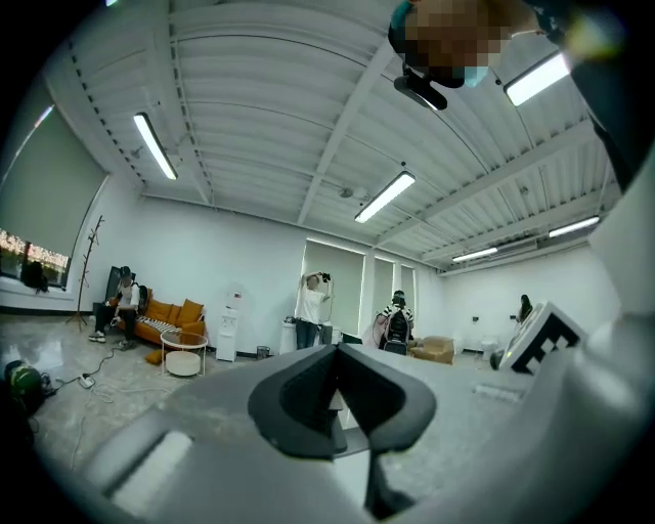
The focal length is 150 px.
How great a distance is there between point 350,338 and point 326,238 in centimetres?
200.6

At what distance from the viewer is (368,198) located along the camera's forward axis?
204.0 cm

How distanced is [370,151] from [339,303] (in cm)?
262.6

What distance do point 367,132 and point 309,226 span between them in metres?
1.91

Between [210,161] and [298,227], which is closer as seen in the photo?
[210,161]

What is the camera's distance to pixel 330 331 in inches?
91.84

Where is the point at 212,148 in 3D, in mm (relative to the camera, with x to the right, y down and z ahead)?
(-1501, -1489, 1376)

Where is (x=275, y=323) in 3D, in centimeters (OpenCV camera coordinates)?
(-95.7, 100.1, 249.5)

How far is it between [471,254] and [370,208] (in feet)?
9.16

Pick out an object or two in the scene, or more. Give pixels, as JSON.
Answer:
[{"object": "orange sofa", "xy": [170, 313]}, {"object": "ribbed ceiling", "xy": [266, 113]}]

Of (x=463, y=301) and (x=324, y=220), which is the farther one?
(x=463, y=301)

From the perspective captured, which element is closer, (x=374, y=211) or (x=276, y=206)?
(x=374, y=211)

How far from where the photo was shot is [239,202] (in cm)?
245.4

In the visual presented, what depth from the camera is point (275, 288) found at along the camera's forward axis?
2628mm

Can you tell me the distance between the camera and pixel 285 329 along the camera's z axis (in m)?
2.13

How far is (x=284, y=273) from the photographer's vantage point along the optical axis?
273.7 cm

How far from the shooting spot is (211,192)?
2.16m

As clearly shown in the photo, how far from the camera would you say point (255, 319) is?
2.38m
